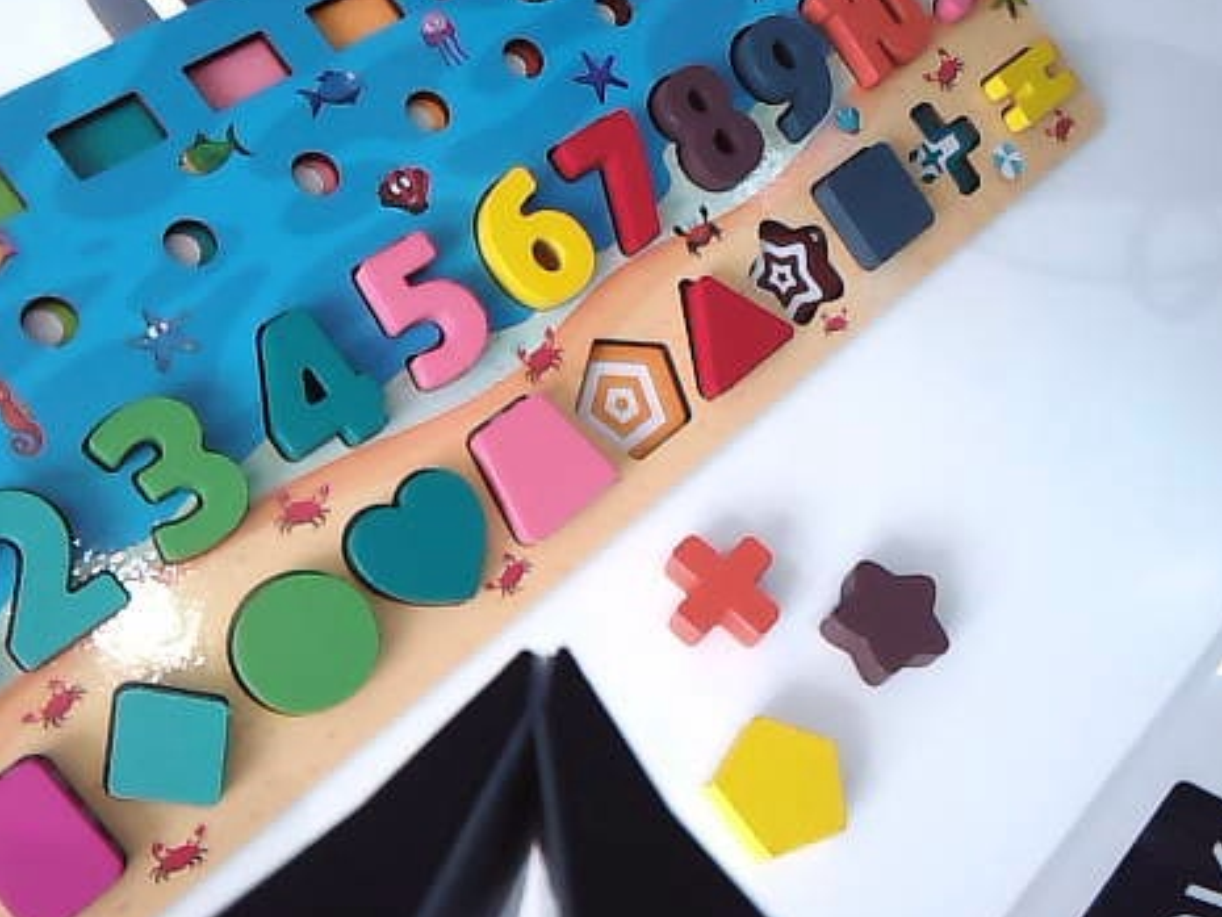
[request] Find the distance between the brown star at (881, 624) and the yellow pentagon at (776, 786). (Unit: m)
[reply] 0.056 m.
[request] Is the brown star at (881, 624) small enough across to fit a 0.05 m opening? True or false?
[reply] True.
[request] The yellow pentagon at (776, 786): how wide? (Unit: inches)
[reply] 1.3 in.
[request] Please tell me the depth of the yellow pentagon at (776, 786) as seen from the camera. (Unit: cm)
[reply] 30.0 cm.
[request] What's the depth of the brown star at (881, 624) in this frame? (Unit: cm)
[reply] 32.5 cm.
